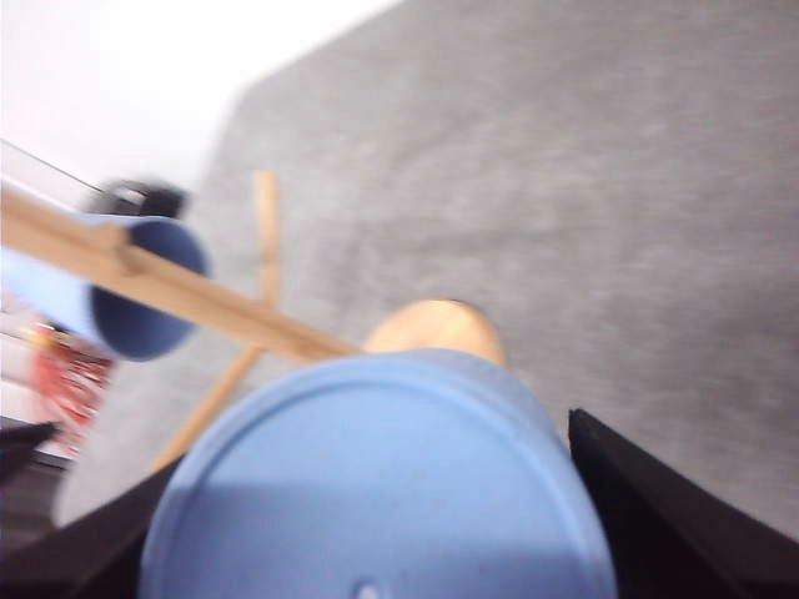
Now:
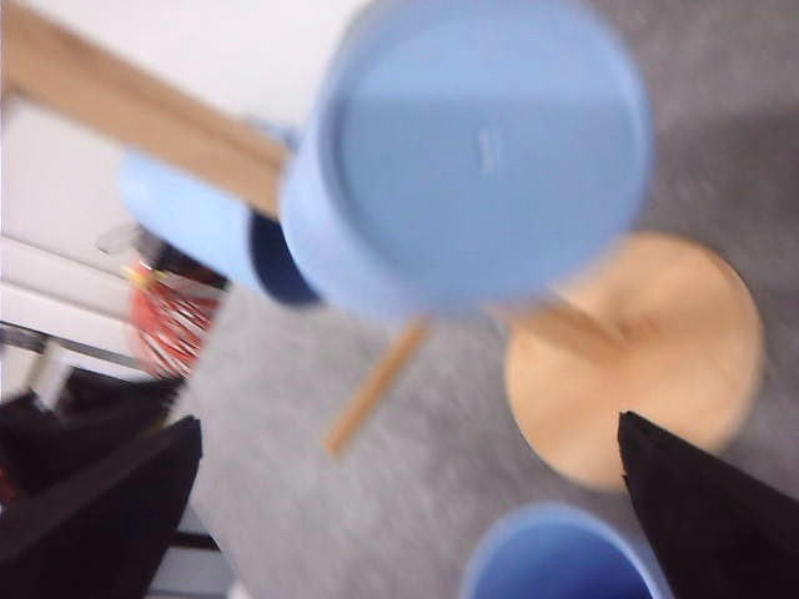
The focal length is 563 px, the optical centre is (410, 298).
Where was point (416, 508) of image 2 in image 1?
hidden
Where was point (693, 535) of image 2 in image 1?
on the gripper
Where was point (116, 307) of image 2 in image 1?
[15, 370]
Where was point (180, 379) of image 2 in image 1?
[54, 431]
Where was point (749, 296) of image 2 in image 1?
[500, 345]
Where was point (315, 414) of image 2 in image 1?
hidden
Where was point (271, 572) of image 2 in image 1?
out of view
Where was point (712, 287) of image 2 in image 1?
[475, 340]
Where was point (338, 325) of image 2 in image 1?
[221, 379]
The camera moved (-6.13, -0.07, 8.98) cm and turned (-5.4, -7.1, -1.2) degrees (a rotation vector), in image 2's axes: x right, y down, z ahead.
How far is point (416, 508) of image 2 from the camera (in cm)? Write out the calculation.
In image 1: hidden, so can't triangulate
Depth by eye ≈ 40.9 cm
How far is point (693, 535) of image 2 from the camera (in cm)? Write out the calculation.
In image 1: it moves with the camera, so can't triangulate
Depth by eye ≈ 9.1 cm
